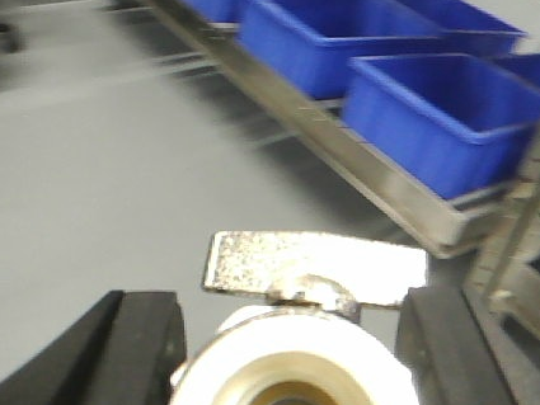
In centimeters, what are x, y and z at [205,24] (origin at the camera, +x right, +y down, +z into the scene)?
(-18.5, -50.6, 175.4)

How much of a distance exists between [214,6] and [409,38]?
0.551 m

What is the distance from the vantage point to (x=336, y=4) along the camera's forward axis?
1.810m

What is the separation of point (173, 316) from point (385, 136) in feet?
4.253

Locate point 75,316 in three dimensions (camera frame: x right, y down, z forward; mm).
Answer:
(-411, 240, 1366)

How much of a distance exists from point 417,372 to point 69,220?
1.542m

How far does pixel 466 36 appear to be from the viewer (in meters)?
1.727

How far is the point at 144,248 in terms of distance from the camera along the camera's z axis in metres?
1.527

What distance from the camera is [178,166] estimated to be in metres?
1.751

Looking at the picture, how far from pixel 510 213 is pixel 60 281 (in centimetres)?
98.5

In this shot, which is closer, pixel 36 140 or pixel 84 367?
pixel 84 367

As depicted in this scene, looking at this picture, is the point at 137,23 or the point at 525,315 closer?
the point at 525,315

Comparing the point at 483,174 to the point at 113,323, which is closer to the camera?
the point at 113,323

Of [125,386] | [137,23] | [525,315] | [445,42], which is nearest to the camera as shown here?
[125,386]

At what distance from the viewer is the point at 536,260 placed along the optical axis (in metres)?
1.235

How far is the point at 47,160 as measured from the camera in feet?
5.563

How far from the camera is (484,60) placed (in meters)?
1.609

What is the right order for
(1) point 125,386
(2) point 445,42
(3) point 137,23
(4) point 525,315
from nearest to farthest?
1. (1) point 125,386
2. (4) point 525,315
3. (2) point 445,42
4. (3) point 137,23

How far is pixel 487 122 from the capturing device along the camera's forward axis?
1.634m

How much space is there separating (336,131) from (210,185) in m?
0.431

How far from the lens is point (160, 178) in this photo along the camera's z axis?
170.7 centimetres

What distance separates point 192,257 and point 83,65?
2.891 feet

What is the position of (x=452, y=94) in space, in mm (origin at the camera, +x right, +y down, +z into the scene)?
(494, -292, 1672)
